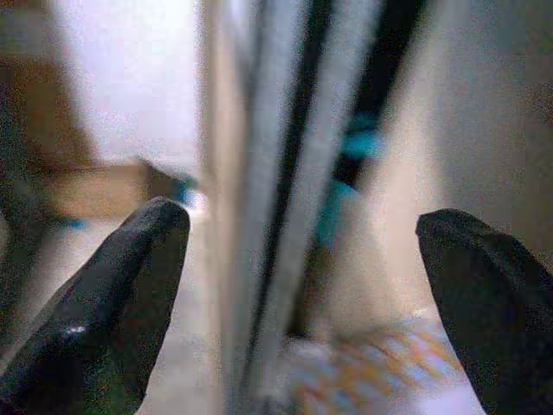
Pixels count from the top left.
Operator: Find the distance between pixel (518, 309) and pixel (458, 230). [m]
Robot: Straight-line distance, pixel (518, 309) to pixel (458, 230): 0.023 meters.
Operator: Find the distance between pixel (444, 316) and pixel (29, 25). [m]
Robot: Straight-line distance, pixel (444, 316) to pixel (29, 25): 1.206 meters.
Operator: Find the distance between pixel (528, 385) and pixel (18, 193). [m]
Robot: Straight-line distance, pixel (528, 385) to pixel (18, 193): 1.070 meters.
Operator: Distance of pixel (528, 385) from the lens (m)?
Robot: The range from the camera to pixel (528, 385) is 0.063 meters.
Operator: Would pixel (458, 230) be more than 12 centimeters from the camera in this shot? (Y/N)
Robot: N
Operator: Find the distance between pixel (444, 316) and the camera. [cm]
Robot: The camera sees pixel (444, 316) at a depth of 9.1 centimeters.
